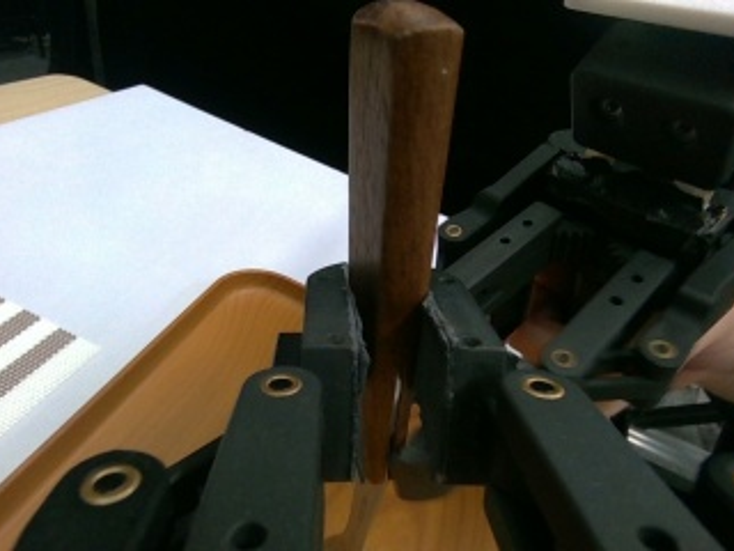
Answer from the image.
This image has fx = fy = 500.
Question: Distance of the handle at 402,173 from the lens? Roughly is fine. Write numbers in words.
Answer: Eight centimetres.

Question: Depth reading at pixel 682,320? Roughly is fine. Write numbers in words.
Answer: Thirteen centimetres.

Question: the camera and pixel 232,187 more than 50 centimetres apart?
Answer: No.

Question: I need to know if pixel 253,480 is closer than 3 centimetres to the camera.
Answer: No.

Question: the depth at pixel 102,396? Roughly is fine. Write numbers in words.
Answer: Twenty-one centimetres.

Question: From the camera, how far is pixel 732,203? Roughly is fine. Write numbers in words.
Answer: Fourteen centimetres.

